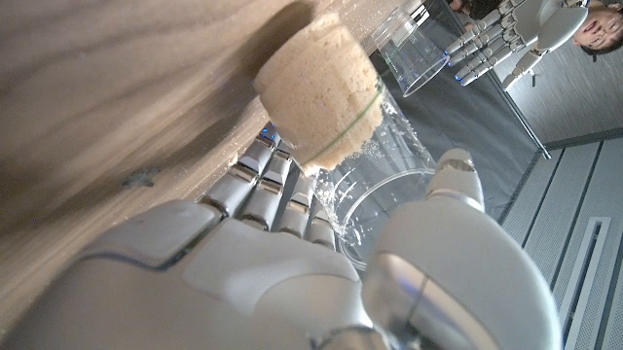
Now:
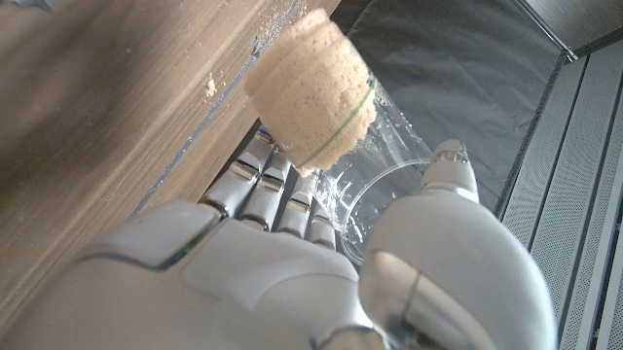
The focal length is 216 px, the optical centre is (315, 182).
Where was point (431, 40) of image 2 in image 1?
[429, 117]
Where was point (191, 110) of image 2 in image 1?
[214, 177]
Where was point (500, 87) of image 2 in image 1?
[483, 169]
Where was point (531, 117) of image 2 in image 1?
[507, 201]
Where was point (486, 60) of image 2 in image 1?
[474, 144]
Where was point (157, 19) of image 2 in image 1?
[215, 147]
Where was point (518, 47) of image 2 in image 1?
[502, 137]
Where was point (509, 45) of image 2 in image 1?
[495, 134]
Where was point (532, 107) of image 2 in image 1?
[508, 193]
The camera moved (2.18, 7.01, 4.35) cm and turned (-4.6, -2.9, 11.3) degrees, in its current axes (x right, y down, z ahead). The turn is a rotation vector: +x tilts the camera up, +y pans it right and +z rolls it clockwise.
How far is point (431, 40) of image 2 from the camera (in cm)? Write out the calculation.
Match in image 1: (429, 117)
Lens distortion: small, but non-square pixels can throw off triangulation
Depth by eye ≈ 74.6 cm
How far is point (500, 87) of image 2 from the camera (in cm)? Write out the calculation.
Match in image 1: (483, 169)
Lens distortion: small, but non-square pixels can throw off triangulation
Depth by eye ≈ 81.1 cm
